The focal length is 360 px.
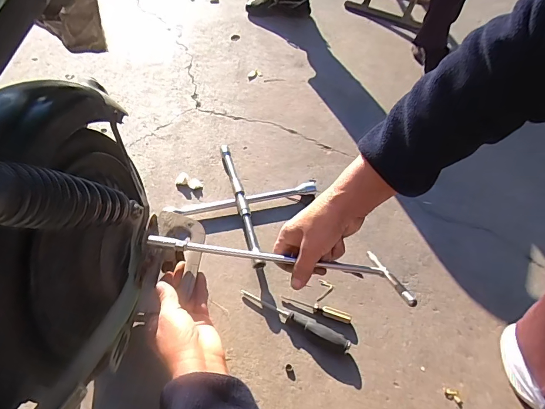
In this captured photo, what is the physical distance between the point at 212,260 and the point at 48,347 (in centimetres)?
33.9

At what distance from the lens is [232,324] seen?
607mm

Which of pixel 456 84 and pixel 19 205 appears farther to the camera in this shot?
pixel 456 84

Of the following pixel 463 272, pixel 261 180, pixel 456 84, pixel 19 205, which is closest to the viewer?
pixel 19 205

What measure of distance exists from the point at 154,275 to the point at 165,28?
1007mm

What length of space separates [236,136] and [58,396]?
25.40 inches

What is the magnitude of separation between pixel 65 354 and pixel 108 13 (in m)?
1.17

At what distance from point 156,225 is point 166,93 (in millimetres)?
615

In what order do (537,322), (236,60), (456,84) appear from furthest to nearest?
(236,60) → (537,322) → (456,84)

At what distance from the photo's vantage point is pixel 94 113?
389 millimetres

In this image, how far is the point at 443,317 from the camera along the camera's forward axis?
631mm

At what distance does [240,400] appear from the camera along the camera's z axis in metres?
0.33

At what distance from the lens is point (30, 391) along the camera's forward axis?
31.2 centimetres

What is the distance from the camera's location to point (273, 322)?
0.61 meters

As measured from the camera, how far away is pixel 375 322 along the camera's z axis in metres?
0.62

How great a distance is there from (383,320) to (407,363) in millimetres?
71

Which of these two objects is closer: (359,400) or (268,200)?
(359,400)

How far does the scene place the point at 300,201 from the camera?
763 mm

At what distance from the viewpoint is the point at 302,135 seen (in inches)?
34.30

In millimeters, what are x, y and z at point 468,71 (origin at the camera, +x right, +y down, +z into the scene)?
(163, -112, 318)

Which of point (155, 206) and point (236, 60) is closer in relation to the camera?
point (155, 206)

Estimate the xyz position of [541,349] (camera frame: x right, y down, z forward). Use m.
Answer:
(0.354, 0.192, 0.511)

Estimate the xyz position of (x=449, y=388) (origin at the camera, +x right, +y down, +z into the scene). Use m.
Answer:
(0.262, 0.274, 0.565)
